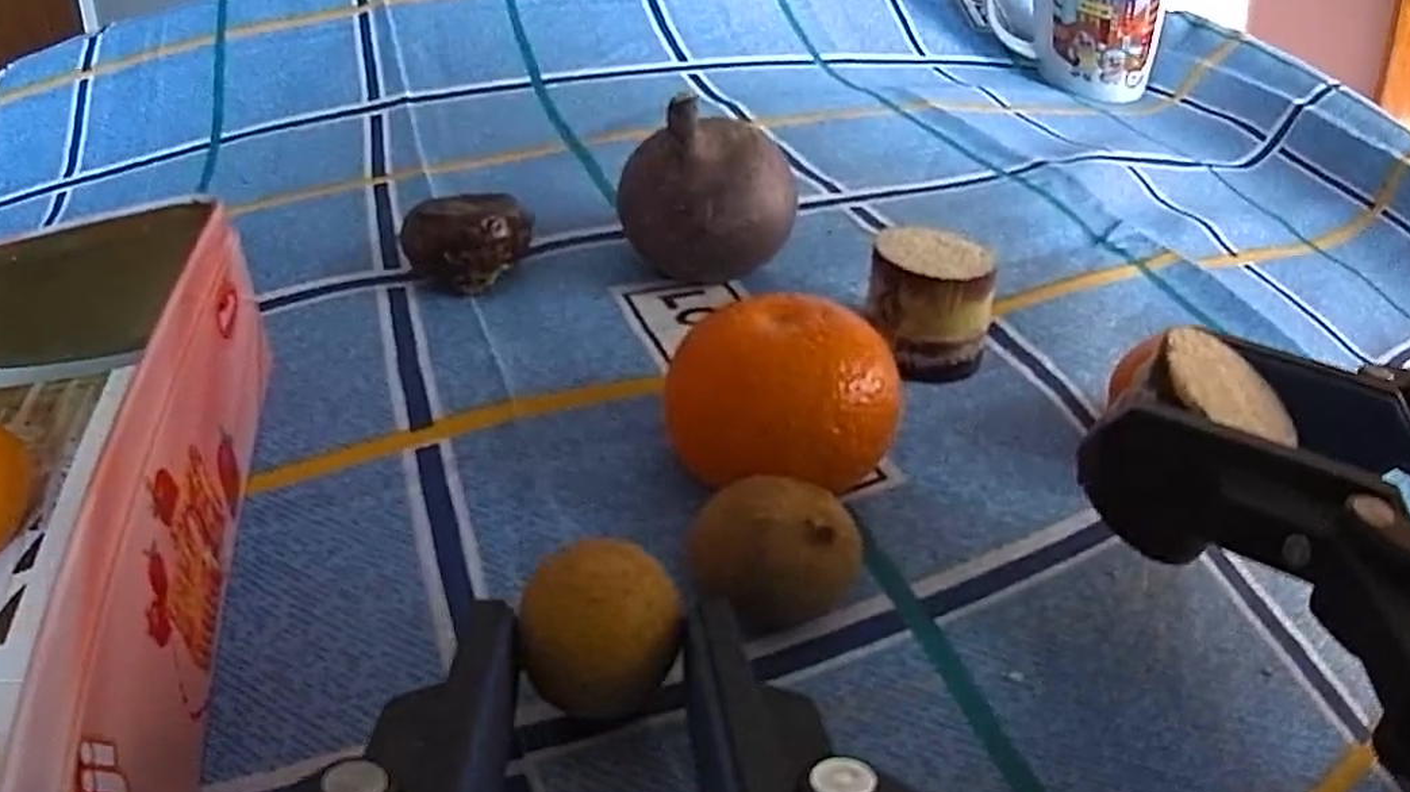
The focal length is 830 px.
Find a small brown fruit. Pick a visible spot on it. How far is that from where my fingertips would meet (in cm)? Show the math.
Where the fingertips would meet: pixel (597, 631), depth ~ 13.1 cm
Small brown fruit: pixel (775, 543), depth ~ 13.0 cm
Ahead = object depth - fingertip depth = 13.0 - 13.1 = -0.1 cm
Right of the fingertips ~ 2.9 cm
Down from the fingertips ~ -1.4 cm
Distance = sqrt(ahead**2 + right**2 + down**2) = sqrt((-0.1)**2 + 2.9**2 + (-1.4)**2) = 3.2 cm
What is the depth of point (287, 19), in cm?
37.5
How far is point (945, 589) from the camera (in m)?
0.145
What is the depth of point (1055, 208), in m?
0.264
